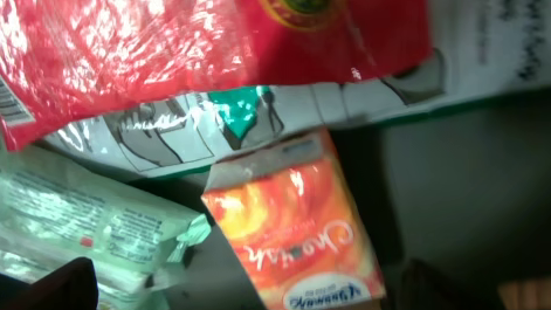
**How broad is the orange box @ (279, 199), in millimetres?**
49 mm.

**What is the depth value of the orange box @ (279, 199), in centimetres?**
13.6 cm.

